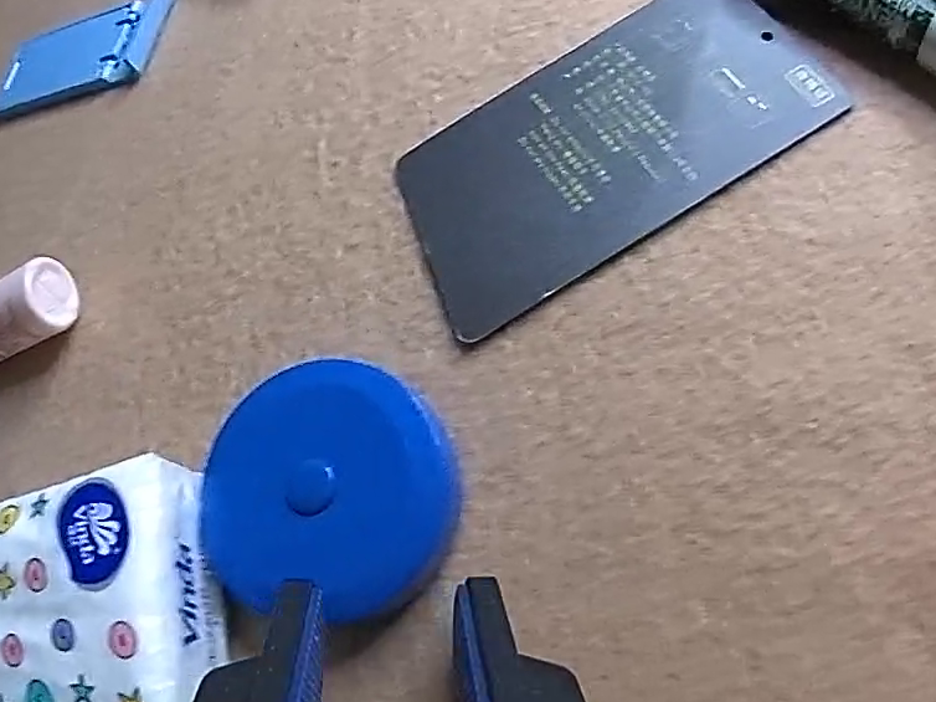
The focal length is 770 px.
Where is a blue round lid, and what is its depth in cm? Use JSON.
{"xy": [330, 476], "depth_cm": 12.4}
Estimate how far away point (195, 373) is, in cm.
17.1
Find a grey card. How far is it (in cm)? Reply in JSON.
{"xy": [695, 90], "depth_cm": 14.3}
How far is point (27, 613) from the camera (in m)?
0.13
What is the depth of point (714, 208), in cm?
13.6
